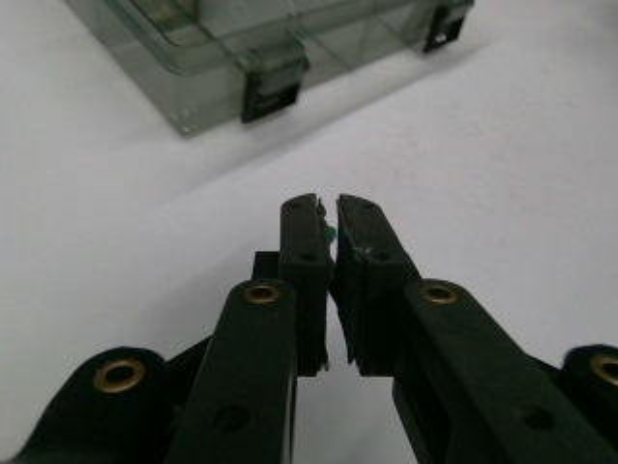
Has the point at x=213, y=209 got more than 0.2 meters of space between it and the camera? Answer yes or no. no
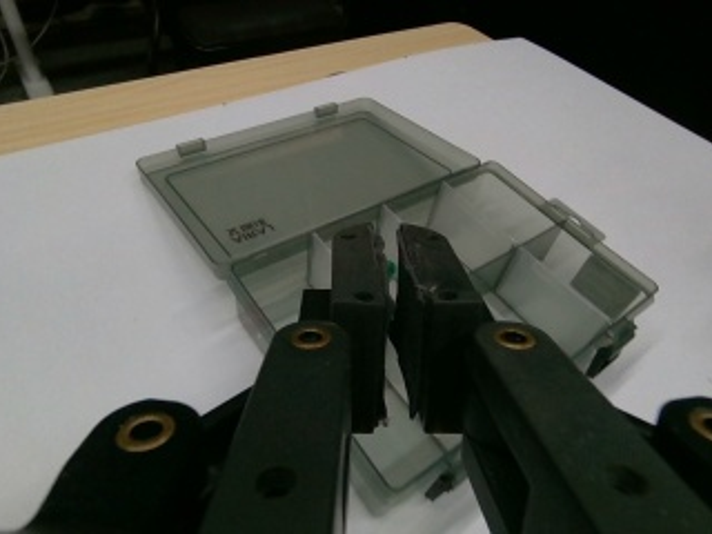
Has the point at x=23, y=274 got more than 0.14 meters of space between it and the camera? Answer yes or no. yes
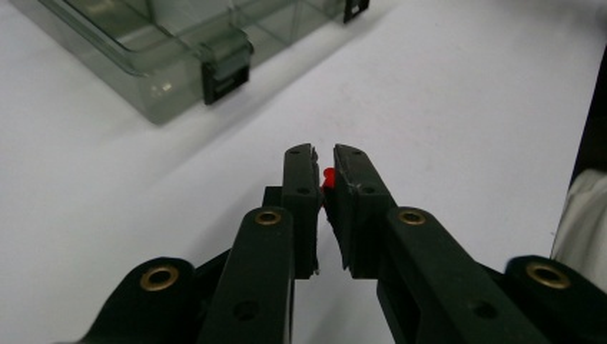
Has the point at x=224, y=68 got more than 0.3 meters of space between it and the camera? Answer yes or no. no
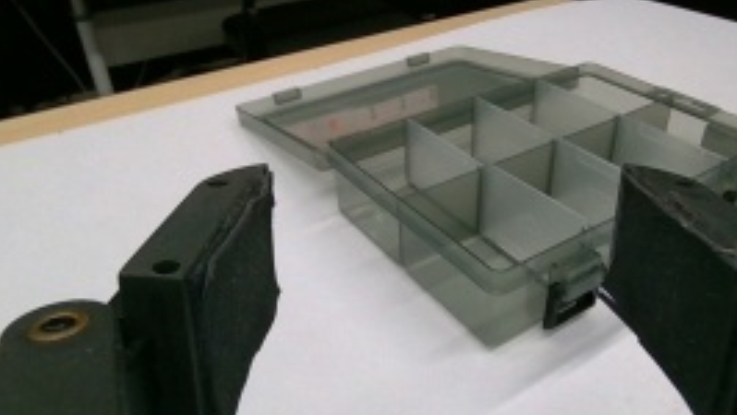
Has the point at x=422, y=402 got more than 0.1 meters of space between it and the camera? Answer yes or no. yes
